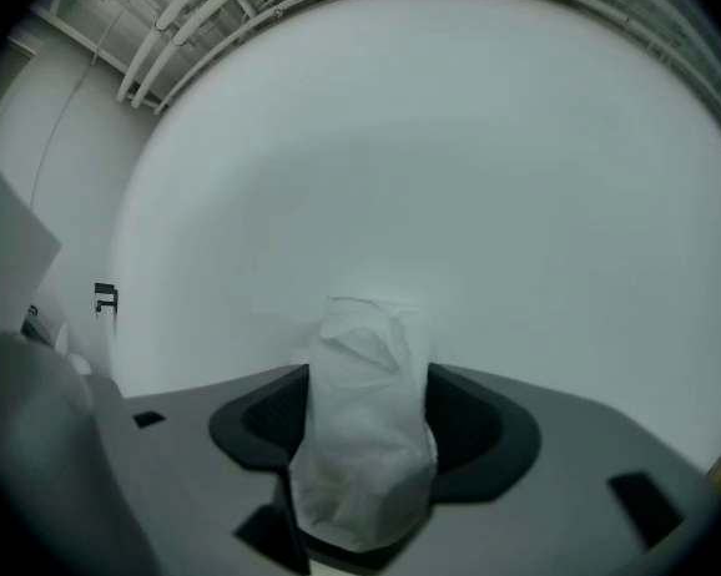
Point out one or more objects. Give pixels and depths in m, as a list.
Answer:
- roll (362, 436): 0.073 m

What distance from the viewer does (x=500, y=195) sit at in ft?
0.340

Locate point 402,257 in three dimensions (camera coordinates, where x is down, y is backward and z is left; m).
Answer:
(-0.020, -0.123, -0.028)

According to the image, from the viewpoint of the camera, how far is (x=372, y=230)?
131 mm

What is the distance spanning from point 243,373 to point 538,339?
24.4 cm

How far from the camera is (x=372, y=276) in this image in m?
0.129

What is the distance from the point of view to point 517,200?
0.328 ft

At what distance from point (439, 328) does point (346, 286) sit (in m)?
0.070

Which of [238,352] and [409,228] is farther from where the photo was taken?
[238,352]

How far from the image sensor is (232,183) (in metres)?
0.190

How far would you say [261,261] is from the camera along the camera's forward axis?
0.529 feet

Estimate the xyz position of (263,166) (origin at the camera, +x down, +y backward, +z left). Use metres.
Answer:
(-0.134, -0.174, 0.110)

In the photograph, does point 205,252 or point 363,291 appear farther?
point 205,252

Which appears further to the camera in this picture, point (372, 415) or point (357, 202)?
point (357, 202)

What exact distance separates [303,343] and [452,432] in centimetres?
11.5

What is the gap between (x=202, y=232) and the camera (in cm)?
20.2

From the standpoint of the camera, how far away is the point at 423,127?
12.3 cm

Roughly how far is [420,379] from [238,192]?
0.250 metres
